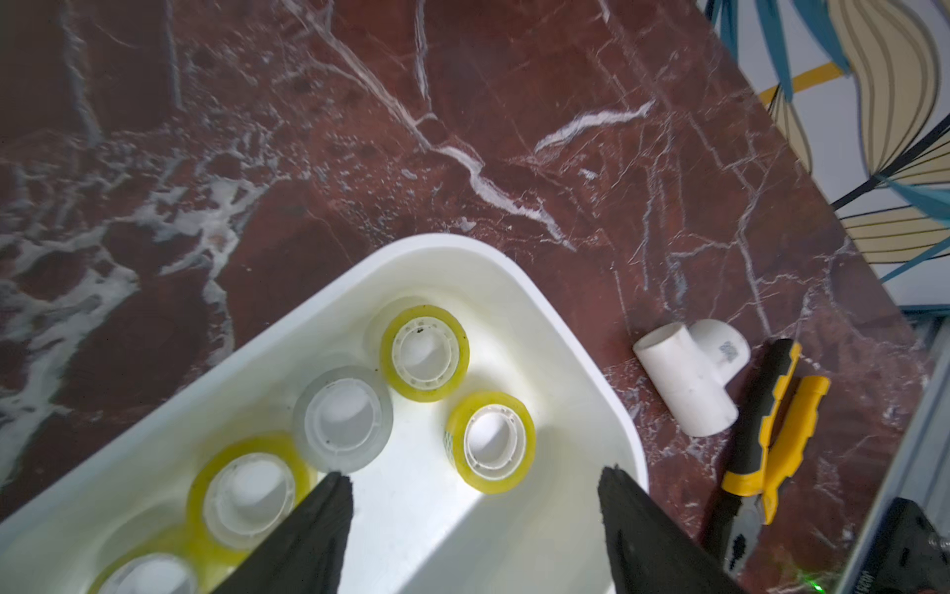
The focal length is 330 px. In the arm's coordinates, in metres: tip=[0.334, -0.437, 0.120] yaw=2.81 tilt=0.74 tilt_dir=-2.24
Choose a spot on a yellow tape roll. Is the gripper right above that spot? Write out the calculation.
Yellow tape roll: pixel (272, 444)
Spot straight below the gripper: (423, 430)
Error right in the picture ~ -0.072 m
Error up in the picture ~ 0.000 m
Picture right, in the arm's axes = (cos(yaw), sin(yaw)) = (cos(2.81), sin(2.81)) = (-0.946, 0.326)
Picture up, in the arm's axes = (-sin(yaw), cos(yaw)) = (-0.326, -0.946)
Move = error right * picture right + error up * picture up = -0.072 * (-0.946, 0.326) + 0.000 * (-0.326, -0.946) = (0.068, -0.023) m
Target = tip + move = (0.334, -0.437) + (0.068, -0.023) = (0.402, -0.460) m
Length of the move = sqrt(0.068**2 + (-0.023)**2) = 0.072 m
Lined up (within 0.02 m)? 0.072 >= 0.02, so no
